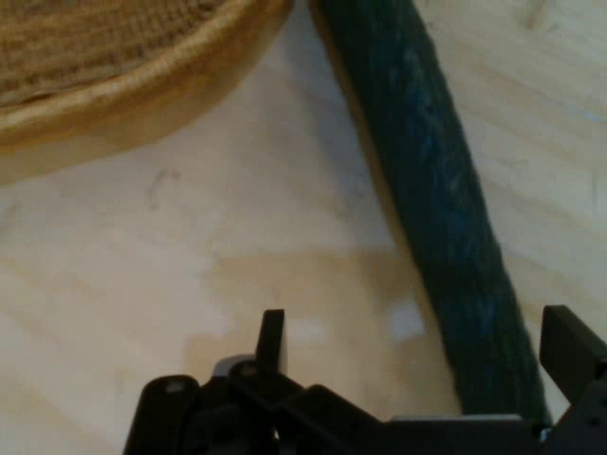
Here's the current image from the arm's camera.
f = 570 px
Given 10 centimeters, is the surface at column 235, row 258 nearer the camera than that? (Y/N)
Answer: N.
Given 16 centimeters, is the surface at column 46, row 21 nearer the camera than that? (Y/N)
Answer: N.
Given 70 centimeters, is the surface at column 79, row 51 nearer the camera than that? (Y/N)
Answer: Y.
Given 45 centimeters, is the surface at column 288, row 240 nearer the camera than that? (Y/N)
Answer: Y.
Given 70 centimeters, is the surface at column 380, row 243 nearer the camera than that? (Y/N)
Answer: Y.
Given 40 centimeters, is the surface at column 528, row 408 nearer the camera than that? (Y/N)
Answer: Y.
